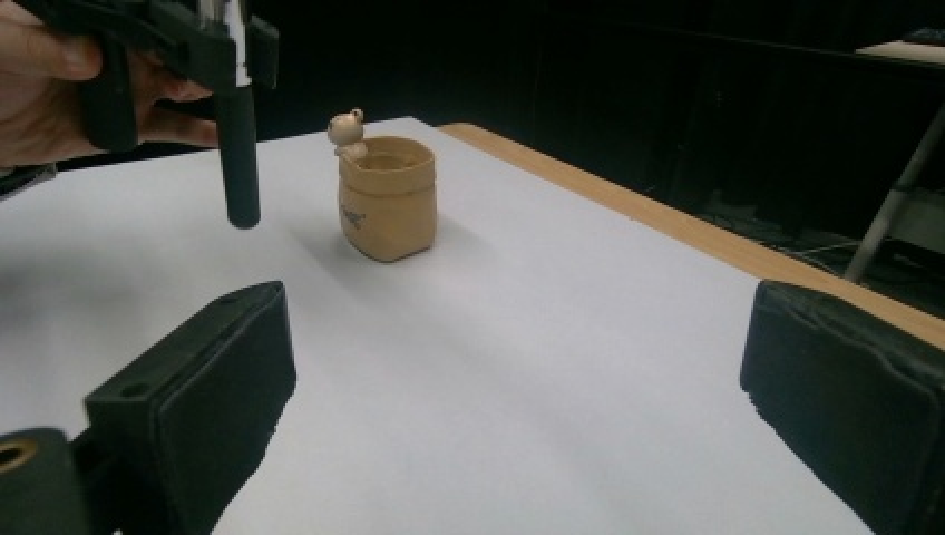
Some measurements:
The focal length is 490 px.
estimated width of the small tan cup: 74 mm.
viewer distance to the brush handle: 232 mm.
